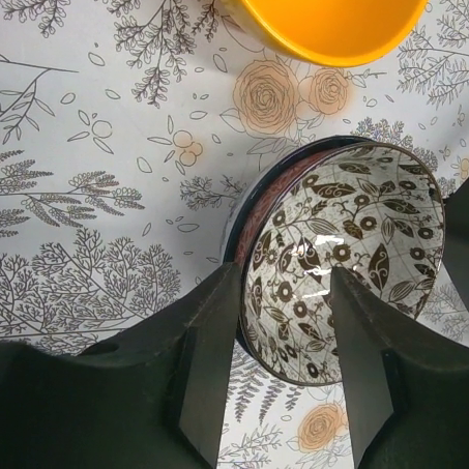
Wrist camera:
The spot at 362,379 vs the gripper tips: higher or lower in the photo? lower
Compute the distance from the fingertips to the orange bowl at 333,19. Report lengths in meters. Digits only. 0.124
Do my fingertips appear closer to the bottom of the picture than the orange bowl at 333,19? yes
